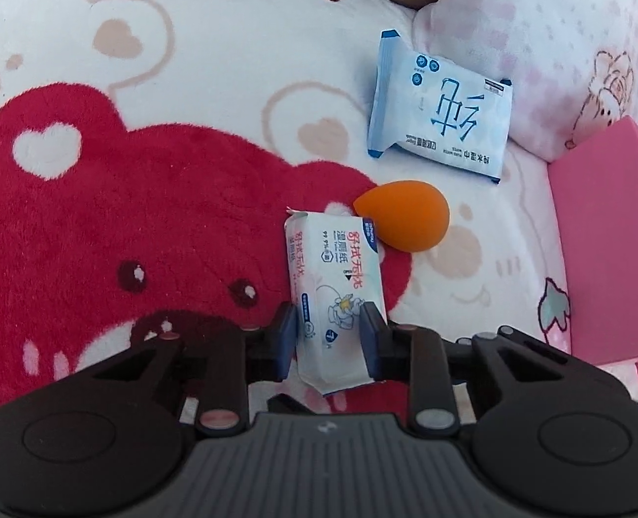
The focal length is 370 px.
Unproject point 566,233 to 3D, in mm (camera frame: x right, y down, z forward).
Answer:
(223, -18, 277)

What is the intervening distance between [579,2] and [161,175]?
357 mm

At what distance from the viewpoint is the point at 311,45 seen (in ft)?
0.700

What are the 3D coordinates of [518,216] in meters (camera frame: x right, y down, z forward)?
(0.157, -0.031, 0.259)

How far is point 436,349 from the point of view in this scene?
3.66 inches

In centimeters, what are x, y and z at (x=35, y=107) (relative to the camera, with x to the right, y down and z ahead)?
(-14.5, -7.3, 13.3)

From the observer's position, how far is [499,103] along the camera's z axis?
228mm

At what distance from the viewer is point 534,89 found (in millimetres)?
241

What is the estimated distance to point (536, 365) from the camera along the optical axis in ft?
0.246

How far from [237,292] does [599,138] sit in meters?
0.323

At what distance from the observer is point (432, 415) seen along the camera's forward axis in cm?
6.2

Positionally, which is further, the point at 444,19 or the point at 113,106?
the point at 444,19

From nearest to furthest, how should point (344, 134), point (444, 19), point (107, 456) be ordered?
point (107, 456), point (344, 134), point (444, 19)

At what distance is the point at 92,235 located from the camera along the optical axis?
0.135 metres

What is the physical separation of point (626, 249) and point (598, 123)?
147 millimetres

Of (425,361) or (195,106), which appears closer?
(425,361)

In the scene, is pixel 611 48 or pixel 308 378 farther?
pixel 611 48

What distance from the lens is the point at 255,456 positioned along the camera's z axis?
0.052m

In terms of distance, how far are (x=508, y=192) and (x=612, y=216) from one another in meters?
0.098

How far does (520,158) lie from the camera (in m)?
0.283

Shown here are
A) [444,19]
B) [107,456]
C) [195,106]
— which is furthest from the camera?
[444,19]

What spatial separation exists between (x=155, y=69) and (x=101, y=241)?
0.099m

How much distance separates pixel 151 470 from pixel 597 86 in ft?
1.332
